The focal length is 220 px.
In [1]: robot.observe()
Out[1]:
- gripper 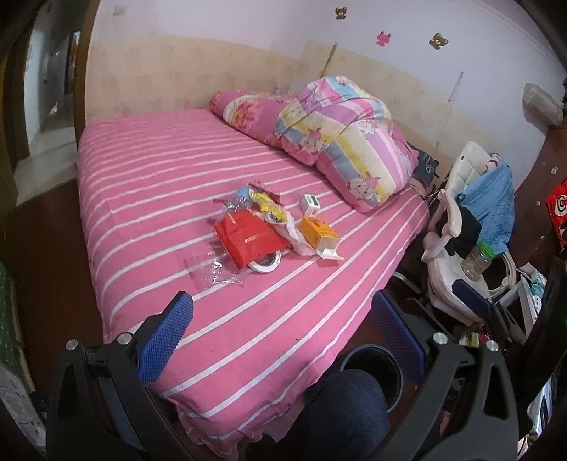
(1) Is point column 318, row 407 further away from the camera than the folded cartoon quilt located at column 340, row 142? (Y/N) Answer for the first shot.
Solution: N
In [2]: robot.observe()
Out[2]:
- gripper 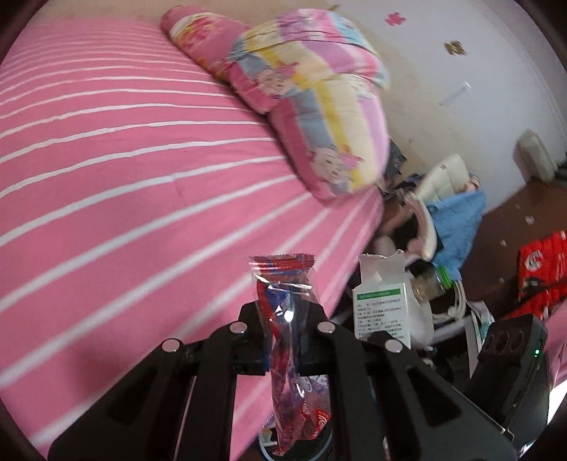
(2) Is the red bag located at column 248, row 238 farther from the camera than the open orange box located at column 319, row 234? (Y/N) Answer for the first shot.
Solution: N
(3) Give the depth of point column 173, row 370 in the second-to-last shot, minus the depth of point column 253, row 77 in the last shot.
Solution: -8 inches
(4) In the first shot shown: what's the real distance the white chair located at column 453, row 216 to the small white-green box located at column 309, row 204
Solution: 25 inches
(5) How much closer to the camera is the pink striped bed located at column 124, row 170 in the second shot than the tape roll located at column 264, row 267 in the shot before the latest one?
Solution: 9 inches
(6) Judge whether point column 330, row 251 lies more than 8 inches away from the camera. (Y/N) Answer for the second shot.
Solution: Y
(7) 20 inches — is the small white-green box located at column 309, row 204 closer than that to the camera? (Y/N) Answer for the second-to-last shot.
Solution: N
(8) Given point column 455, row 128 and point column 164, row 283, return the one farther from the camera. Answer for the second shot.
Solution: point column 455, row 128
